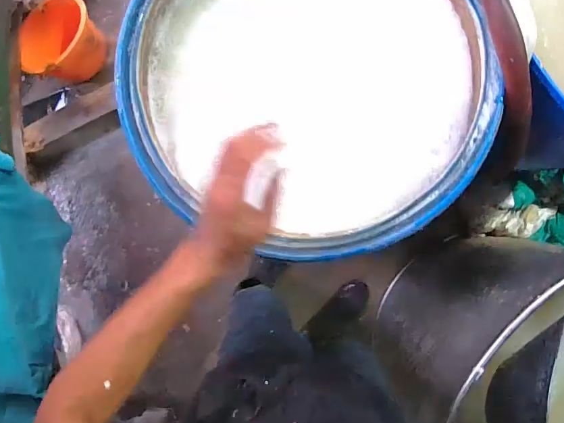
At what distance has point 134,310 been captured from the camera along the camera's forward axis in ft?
1.244

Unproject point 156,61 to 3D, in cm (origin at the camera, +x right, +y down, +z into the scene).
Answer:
(-21.4, -24.8, 64.0)

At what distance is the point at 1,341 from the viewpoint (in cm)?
71.4

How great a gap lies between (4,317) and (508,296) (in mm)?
1043

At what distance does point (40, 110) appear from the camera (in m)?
1.631

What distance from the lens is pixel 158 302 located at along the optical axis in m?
0.387

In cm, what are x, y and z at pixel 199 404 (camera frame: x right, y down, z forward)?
(-9.6, 21.8, 42.6)

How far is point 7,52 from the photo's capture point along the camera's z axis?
3.265 feet

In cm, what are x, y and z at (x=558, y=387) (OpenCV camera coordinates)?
(44.4, 29.8, 52.0)

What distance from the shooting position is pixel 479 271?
0.897 m

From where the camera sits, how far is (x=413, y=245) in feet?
4.670

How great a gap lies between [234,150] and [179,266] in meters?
0.130

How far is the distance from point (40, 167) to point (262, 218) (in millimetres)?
1440

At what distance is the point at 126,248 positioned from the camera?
146.5 cm

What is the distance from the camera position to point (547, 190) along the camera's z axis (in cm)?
115.5

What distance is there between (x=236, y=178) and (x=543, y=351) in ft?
1.742

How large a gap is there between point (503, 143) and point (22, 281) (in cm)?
100.2
